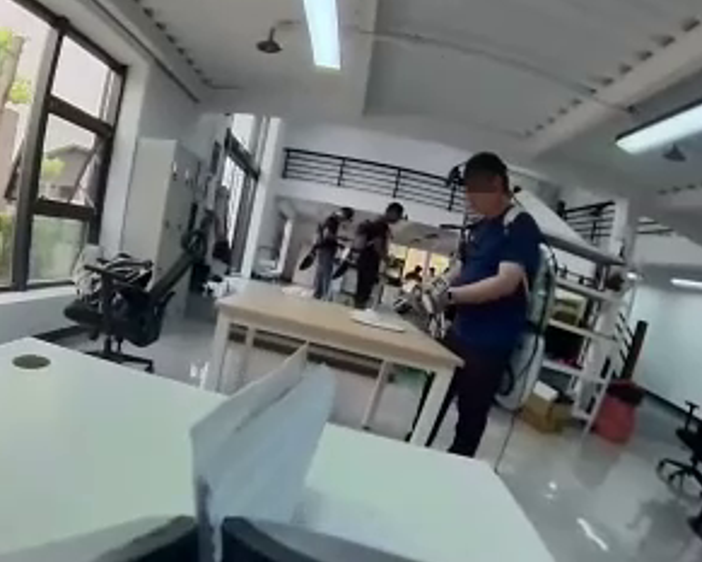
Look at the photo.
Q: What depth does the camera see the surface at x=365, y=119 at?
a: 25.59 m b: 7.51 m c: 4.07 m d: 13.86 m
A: c
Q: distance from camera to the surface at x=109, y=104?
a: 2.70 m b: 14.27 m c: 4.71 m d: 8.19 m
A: a
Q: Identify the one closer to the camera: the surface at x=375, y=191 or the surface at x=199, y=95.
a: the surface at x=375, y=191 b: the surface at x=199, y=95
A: b
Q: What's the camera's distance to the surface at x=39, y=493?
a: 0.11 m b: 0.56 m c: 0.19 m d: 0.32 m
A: c
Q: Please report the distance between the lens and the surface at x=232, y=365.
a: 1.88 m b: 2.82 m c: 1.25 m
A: b
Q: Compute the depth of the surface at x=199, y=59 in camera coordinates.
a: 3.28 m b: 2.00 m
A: a
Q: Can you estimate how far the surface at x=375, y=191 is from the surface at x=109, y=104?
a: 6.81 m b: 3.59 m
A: b
